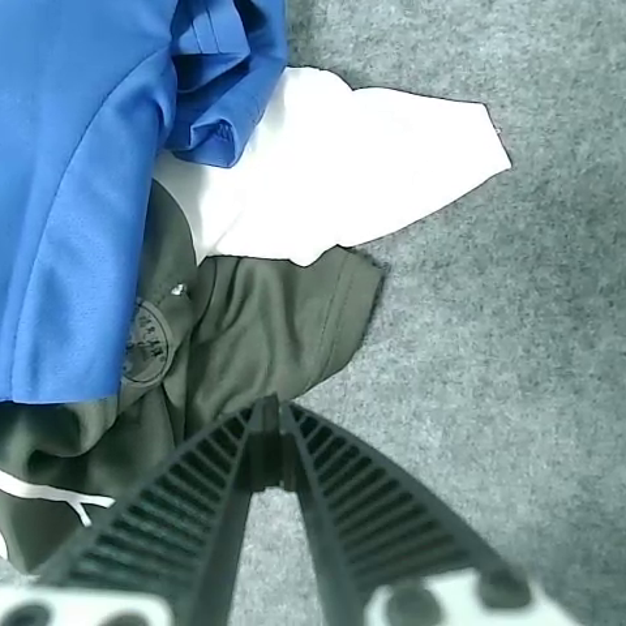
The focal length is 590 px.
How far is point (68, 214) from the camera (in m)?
0.201
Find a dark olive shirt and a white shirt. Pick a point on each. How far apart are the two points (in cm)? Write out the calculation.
Dark olive shirt: pixel (249, 325), depth ≈ 25.9 cm
White shirt: pixel (342, 168), depth ≈ 25.3 cm
Offset across the image ≈ 7.9 cm
Depth offset = 25.9 − 25.3 = 0.6 cm
Total distance = √(offset across the image² + depth offset²) = √(7.9² + 0.6²) = 7.9 cm
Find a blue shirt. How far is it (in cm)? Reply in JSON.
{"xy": [29, 197], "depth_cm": 19.8}
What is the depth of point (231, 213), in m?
0.246
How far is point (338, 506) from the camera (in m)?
0.095
